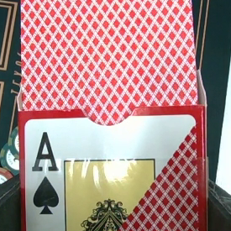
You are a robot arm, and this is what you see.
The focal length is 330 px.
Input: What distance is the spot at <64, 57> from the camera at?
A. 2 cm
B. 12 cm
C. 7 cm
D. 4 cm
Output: B.
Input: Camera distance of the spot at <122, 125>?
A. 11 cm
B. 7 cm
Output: A.
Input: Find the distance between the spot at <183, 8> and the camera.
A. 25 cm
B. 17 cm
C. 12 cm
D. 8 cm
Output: C.
